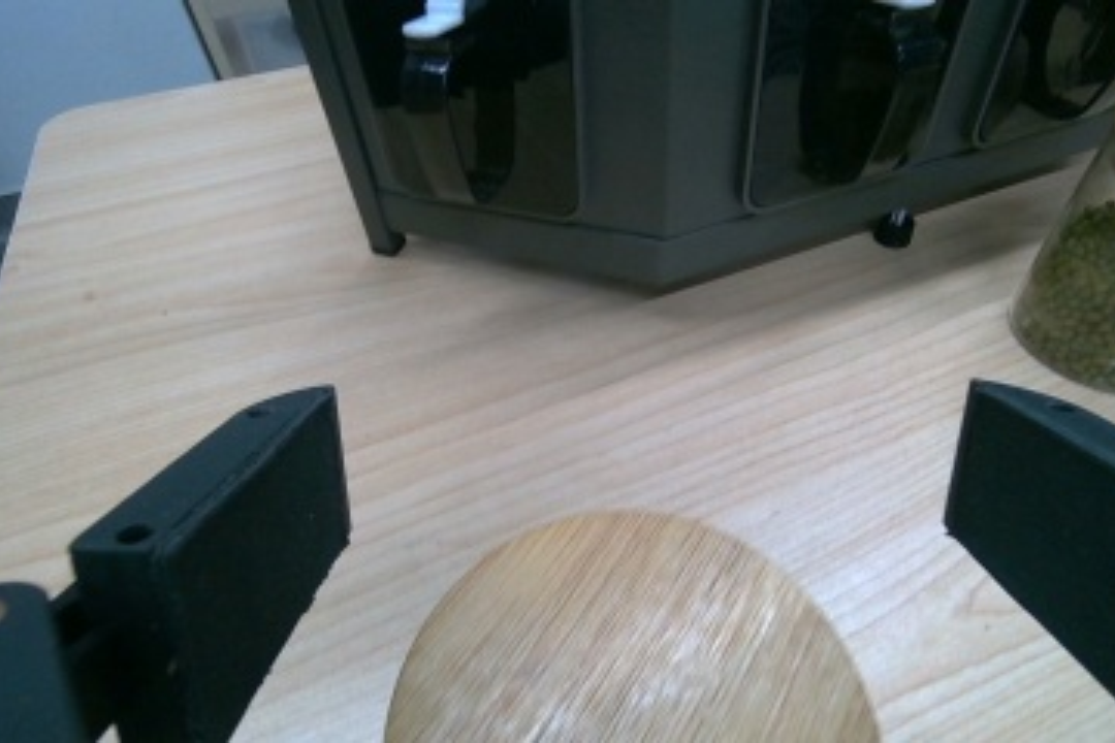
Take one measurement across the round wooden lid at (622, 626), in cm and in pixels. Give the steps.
Actual size ~ 6.0 cm
Edges: (422, 626), (831, 626)
Size in pixels = 831 - 422 = 409 px
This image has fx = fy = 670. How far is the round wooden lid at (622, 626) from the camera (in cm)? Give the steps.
Depth = focal length * actual size / size in pixels = 670 * 6.0 / 409 = 9.8 cm
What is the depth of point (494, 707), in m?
0.091
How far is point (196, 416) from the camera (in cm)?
24.5
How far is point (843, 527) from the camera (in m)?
0.207
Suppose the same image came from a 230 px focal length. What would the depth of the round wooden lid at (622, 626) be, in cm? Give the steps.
Depth = focal length * actual size / size in pixels = 230 * 6.0 / 409 = 3.4 cm
